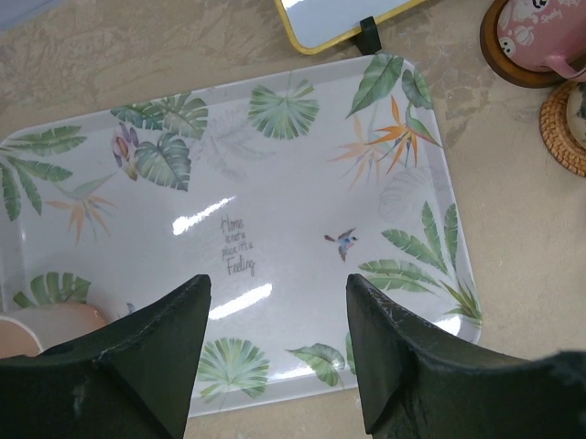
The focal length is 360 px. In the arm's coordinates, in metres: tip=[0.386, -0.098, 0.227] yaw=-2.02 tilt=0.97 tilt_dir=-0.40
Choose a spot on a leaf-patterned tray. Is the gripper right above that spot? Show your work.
Leaf-patterned tray: at (279, 185)
Where the gripper would land: (301, 276)
Error right in the image ≈ -0.022 m
Error up in the image ≈ 0.089 m
Image right, in the arm's axes = (cos(yaw), sin(yaw)) = (cos(-2.02), sin(-2.02)) = (-0.434, -0.901)
Image up, in the arm's axes = (-sin(yaw), cos(yaw)) = (0.901, -0.434)
Move = error right * image right + error up * image up = -0.022 * (-0.434, -0.901) + 0.089 * (0.901, -0.434) = (0.090, -0.019) m
Target = tip + move = (0.386, -0.098) + (0.090, -0.019) = (0.476, -0.117) m
Length of the move = sqrt(0.090^2 + (-0.019)^2) = 0.092 m
Lined up (within 0.02 m)? 0.092 >= 0.02, so no
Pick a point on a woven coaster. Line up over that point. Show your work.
Woven coaster: at (560, 142)
Where the gripper would land: (301, 276)
Error right in the image ≈ 0.255 m
Error up in the image ≈ 0.131 m
Image right, in the arm's axes = (cos(yaw), sin(yaw)) = (cos(-2.02), sin(-2.02)) = (-0.434, -0.901)
Image up, in the arm's axes = (-sin(yaw), cos(yaw)) = (0.901, -0.434)
Move = error right * image right + error up * image up = 0.255 * (-0.434, -0.901) + 0.131 * (0.901, -0.434) = (0.007, -0.287) m
Target = tip + move = (0.386, -0.098) + (0.007, -0.287) = (0.393, -0.385) m
Length of the move = sqrt(0.007^2 + (-0.287)^2) = 0.287 m
Lined up to begin with (within 0.02 m)? 0.287 >= 0.02, so no
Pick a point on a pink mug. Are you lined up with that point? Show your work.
Pink mug: at (542, 32)
Where the gripper would land: (301, 276)
Error right in the image ≈ 0.209 m
Error up in the image ≈ 0.206 m
Image right, in the arm's axes = (cos(yaw), sin(yaw)) = (cos(-2.02), sin(-2.02)) = (-0.434, -0.901)
Image up, in the arm's axes = (-sin(yaw), cos(yaw)) = (0.901, -0.434)
Move = error right * image right + error up * image up = 0.209 * (-0.434, -0.901) + 0.206 * (0.901, -0.434) = (0.095, -0.278) m
Target = tip + move = (0.386, -0.098) + (0.095, -0.278) = (0.481, -0.376) m
Length of the move = sqrt(0.095^2 + (-0.278)^2) = 0.294 m
Lined up (within 0.02 m)? 0.294 >= 0.02, so no
